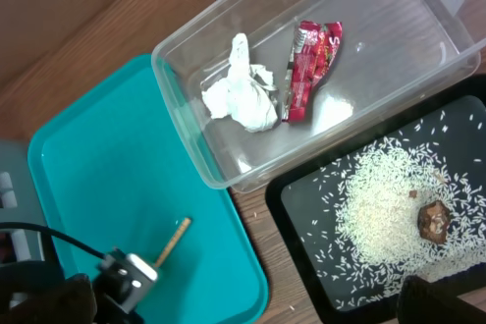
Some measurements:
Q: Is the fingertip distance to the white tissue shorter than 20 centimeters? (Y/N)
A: N
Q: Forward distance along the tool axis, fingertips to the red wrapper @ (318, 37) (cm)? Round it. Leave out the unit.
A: 34
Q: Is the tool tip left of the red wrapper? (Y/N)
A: Y
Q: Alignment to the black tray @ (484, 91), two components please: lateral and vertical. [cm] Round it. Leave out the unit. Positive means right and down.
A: [25, -1]
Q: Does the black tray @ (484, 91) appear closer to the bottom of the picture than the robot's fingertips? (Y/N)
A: N
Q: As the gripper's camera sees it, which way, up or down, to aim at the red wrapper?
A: up
